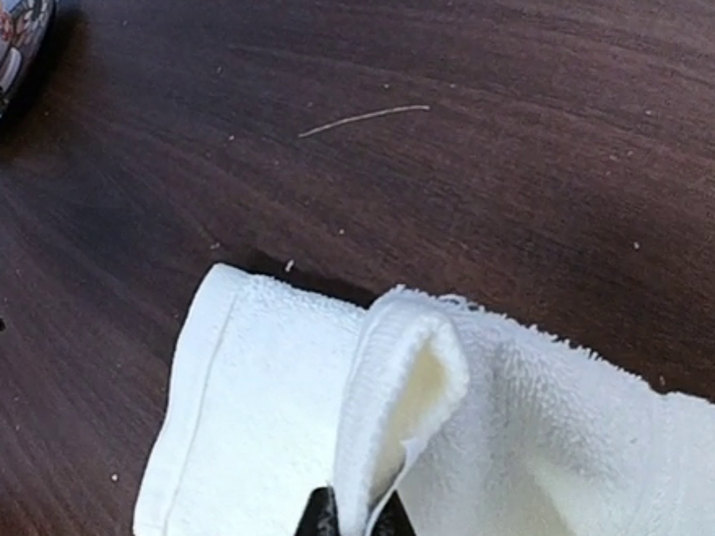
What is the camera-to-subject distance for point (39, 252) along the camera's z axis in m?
0.287

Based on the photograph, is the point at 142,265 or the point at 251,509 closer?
the point at 251,509

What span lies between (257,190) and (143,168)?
0.262 ft

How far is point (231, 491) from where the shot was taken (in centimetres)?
17.7

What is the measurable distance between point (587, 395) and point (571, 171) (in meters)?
0.070

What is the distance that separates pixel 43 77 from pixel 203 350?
0.990 feet

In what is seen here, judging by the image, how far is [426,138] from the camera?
18.9 cm

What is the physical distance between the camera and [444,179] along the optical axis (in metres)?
0.182

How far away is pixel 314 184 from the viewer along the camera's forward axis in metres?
0.206

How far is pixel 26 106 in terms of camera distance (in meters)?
0.353

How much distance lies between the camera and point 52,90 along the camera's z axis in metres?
0.337

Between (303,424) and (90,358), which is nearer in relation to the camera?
(303,424)

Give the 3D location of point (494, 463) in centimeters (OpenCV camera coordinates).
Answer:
(3.4, 4.9, 13.0)

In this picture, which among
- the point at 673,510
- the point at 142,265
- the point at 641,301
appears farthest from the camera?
the point at 142,265

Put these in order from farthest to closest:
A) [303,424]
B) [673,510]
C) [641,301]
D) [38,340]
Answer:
[38,340] → [303,424] → [641,301] → [673,510]

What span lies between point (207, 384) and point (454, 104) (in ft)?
0.430

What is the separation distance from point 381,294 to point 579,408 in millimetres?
76

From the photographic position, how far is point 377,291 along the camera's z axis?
7.21 inches

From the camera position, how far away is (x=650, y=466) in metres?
0.119

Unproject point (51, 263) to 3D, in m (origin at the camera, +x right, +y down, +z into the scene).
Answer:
(-0.172, 0.001, 0.278)

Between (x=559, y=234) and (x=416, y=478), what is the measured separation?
82 millimetres

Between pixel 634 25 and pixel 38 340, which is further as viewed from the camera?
pixel 38 340

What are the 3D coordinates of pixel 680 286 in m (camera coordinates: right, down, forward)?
(0.092, 0.007, 0.139)
